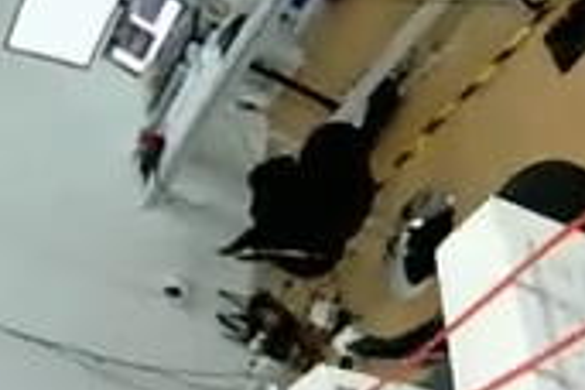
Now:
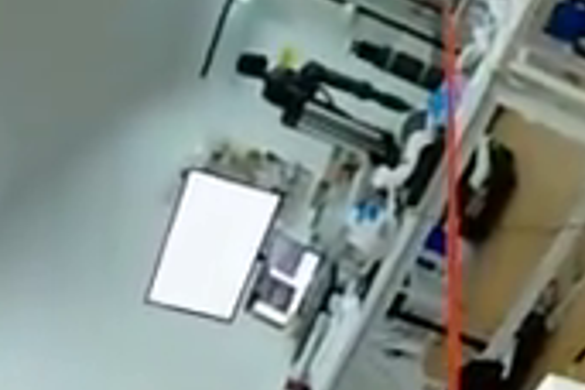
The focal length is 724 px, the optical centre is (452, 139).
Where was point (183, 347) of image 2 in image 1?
[40, 98]
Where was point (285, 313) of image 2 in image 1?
[143, 60]
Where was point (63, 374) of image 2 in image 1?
out of view
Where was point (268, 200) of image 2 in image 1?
out of view
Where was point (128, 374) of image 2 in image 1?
out of view
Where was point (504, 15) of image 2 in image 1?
out of view
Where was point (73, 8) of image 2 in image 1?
out of view
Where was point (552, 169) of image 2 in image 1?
out of view
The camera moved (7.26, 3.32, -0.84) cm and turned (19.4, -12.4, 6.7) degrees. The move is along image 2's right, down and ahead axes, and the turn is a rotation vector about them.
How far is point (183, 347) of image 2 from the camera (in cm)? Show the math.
In image 1: (40, 98)
Lens distortion: too large to triangulate
Estimated depth ≈ 338.1 cm
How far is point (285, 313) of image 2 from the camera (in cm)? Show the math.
In image 1: (143, 60)
Lens distortion: too large to triangulate
Estimated depth ≈ 263.3 cm
